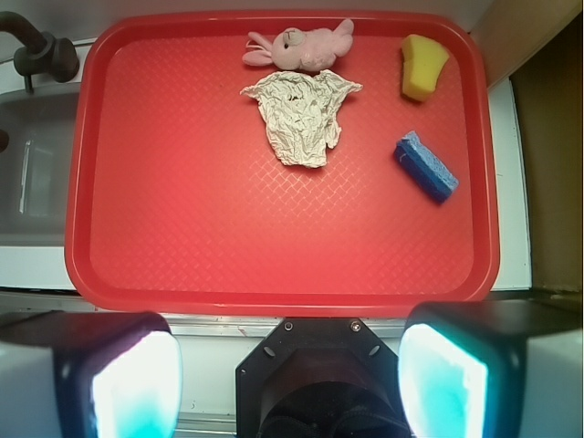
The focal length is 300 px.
1. Point to a white wrinkly cloth.
(301, 111)
2. i need the depth for the point at (447, 277)
Tell me briefly.
Close to 28.6 centimetres.
3. How far from the point at (136, 296) is the point at (242, 349)? Tell me briefly.
11.4 centimetres or so.
4. Locate a pink plush rabbit with one point.
(298, 44)
5. Checking: how far is the blue rectangular sponge from my camera right now? Answer in a sentence.
It's 27.5 centimetres away.
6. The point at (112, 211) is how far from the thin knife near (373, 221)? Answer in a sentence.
There isn't a thin knife in this view.
